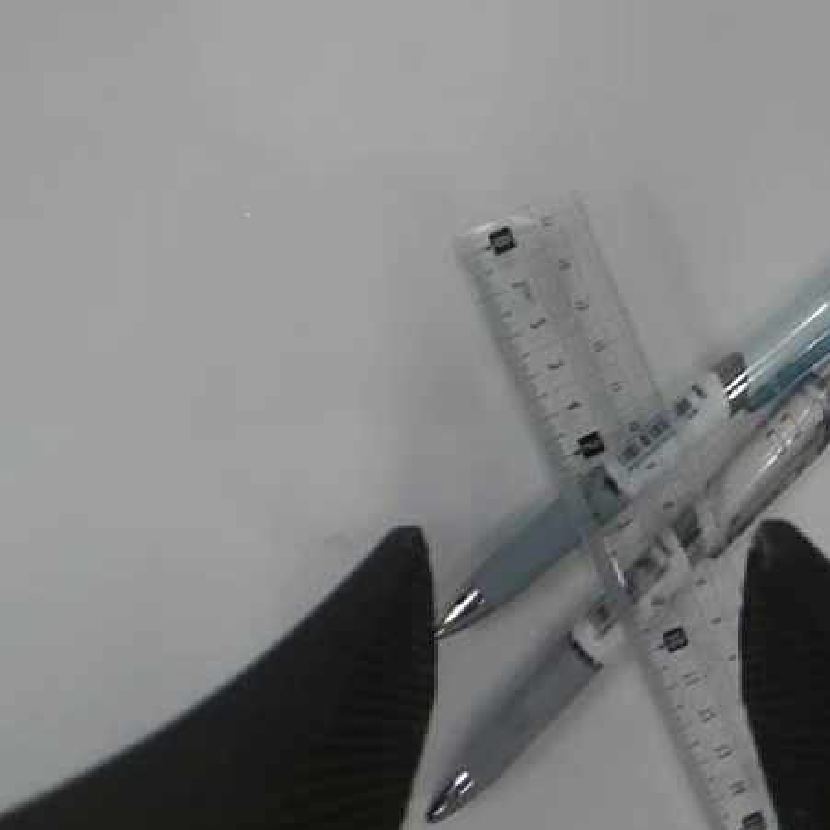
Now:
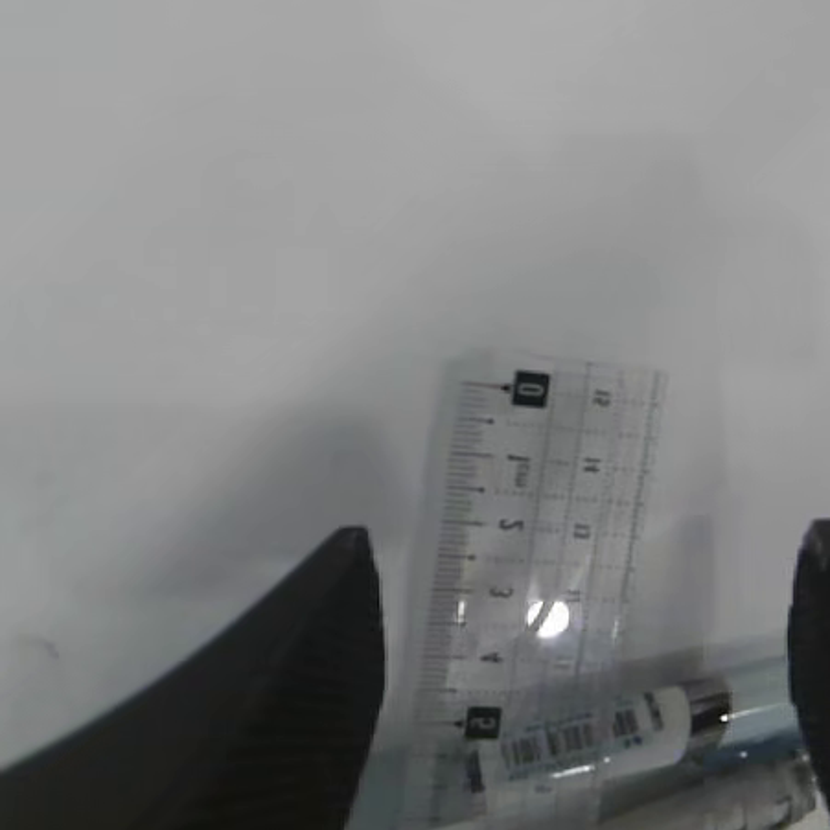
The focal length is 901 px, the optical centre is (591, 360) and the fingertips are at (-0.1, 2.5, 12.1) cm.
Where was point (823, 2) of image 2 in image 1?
out of view
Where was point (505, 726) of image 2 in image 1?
[605, 440]
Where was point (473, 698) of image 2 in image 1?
[577, 433]
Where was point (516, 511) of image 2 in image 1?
[537, 314]
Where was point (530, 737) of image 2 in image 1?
[632, 444]
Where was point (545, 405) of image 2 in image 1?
[516, 245]
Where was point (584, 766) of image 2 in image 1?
[669, 441]
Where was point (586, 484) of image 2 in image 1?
[568, 277]
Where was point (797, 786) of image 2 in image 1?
[822, 392]
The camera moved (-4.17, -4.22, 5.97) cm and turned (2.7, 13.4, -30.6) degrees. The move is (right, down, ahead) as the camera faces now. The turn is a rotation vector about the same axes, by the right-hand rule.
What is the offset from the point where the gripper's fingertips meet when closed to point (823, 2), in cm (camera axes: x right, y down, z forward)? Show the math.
In image 1: out of view, so can't triangulate
Depth by eye ≈ 14.3 cm
Right of the camera = (x - centre x) * depth / focal length = (823 - 591) * 14.3 / 901 = 3.7 cm
Down from the camera = (y - centre y) * depth / focal length = (2 - 360) * 14.3 / 901 = -5.7 cm
Offset = (right, down, depth) - fingertips = (3.7, -5.7, 14.3) - (-0.1, 2.5, 12.1) = (3.8, -8.2, 2.2) cm
Between the fingers? no
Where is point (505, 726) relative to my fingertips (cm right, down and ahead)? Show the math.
In image 1: (605, 440)
Lens distortion: small
Corrected for the turn = (605, 440) rotated by (-2.7, -13.4, 30.6) degrees = (345, 423)
Disparity in y = 423 - 726 = -303 px
Pixels from centre = 423 - 360 = 63 px
Depth = (focal length * move down - pixels from centre * move ahead) / disparity = (901 * (-4.22) - 63 * 5.97) / (-303) = (-3802.22 - 376.11) / (-303) = -4178.33 / (-303) = 13.8 cm
Right of the camera = (x - centre x) * depth / focal length = (505 - 591) * 13.8 / 901 = -1.3 cm
Down from the camera = (y - centre y) * depth / focal length = (726 - 360) * 13.8 / 901 = 5.6 cm
Offset = (right, down, depth) - fingertips = (-1.3, 5.6, 13.8) - (-0.1, 2.5, 12.1) = (-1.2, 3.1, 1.7) cm
Between the fingers? no
